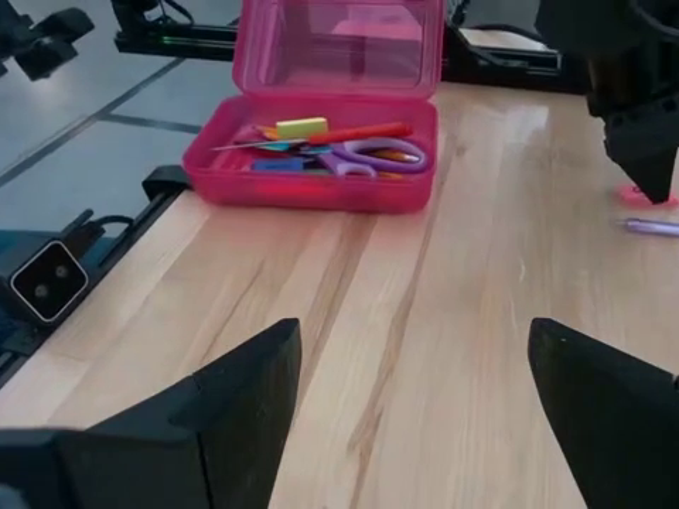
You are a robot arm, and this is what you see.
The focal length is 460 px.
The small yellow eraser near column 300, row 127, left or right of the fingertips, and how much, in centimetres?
7.8 centimetres left
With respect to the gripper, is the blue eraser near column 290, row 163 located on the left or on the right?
left
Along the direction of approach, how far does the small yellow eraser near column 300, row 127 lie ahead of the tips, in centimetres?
36.3 centimetres
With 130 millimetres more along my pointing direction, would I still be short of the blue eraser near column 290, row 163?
yep
